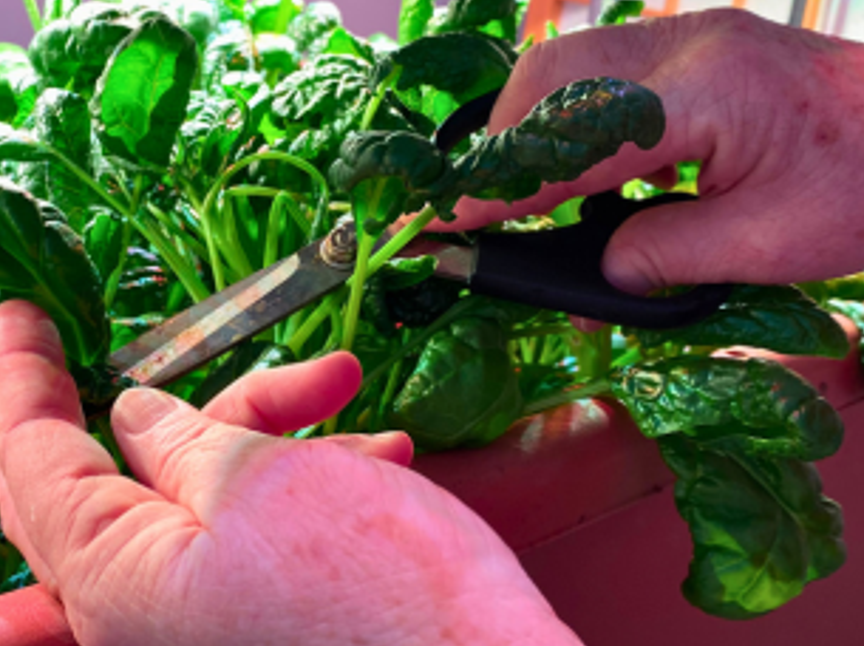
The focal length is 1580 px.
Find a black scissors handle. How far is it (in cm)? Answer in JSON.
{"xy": [573, 256], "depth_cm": 45.8}
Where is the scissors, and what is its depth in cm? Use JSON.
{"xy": [454, 256], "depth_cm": 45.6}
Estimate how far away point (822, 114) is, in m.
0.451
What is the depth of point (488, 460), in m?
0.457
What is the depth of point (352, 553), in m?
0.338
